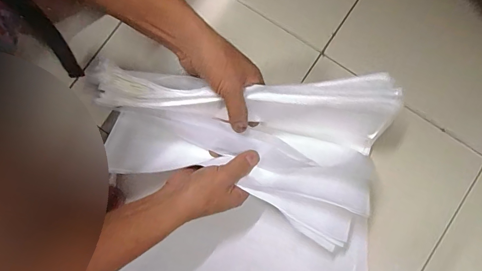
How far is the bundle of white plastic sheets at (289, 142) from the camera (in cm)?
43.9
